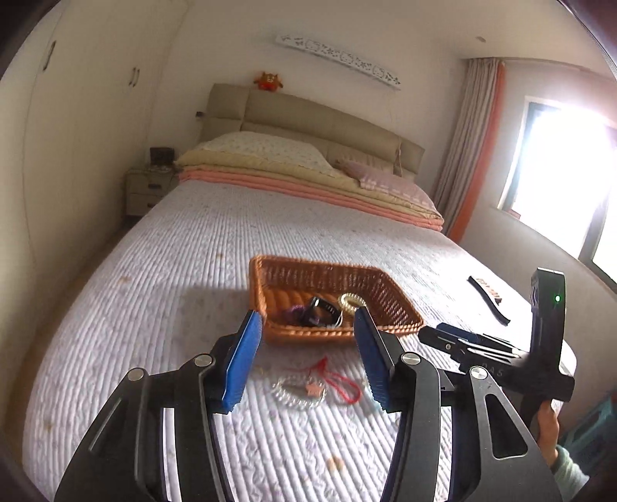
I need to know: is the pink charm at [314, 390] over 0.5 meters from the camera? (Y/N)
N
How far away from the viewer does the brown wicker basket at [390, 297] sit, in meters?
0.451 meters, roughly.
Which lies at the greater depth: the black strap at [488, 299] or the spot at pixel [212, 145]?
That would be the spot at pixel [212, 145].
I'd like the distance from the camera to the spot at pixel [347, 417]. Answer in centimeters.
Its depth is about 24.6 centimeters.
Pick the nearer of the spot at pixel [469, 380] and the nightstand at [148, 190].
I'd say the spot at pixel [469, 380].
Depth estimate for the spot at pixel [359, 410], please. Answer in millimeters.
It's about 258 millimeters away.
